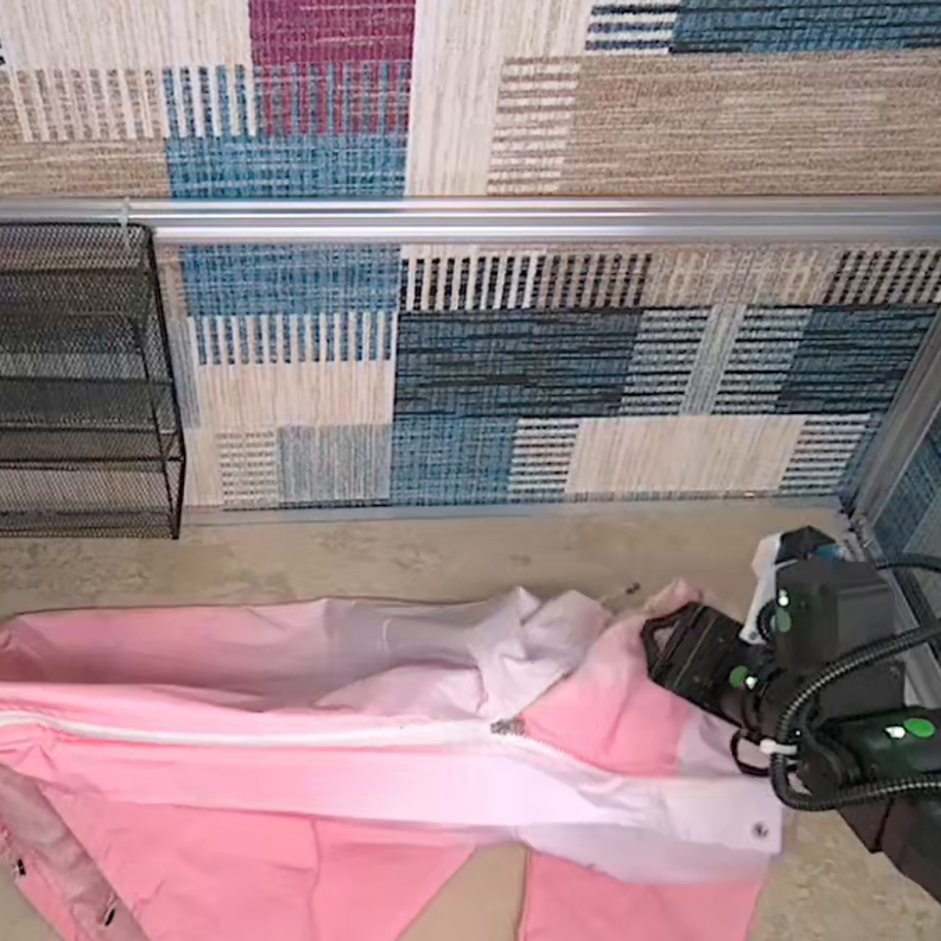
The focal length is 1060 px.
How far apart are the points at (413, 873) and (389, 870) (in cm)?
2.2
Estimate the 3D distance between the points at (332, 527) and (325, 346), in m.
0.213
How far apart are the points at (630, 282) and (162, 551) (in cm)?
57.1
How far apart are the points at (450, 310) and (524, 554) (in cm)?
28.4
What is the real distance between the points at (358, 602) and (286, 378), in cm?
25.3
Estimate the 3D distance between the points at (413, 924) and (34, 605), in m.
0.547
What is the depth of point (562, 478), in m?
1.240
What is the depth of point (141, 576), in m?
1.172
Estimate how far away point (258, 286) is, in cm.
104.4
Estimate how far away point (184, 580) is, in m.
1.188
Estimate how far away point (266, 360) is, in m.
1.110
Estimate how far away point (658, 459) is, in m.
1.220
